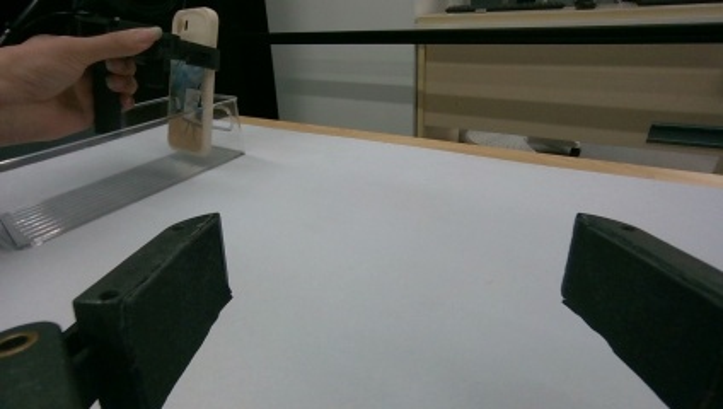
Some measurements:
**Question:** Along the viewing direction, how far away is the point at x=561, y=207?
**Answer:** 12.8 inches.

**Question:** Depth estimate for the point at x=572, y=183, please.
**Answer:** 14.4 inches.

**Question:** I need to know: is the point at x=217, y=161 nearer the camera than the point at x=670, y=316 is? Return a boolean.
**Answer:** False

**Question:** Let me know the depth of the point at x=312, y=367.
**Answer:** 7.6 inches.

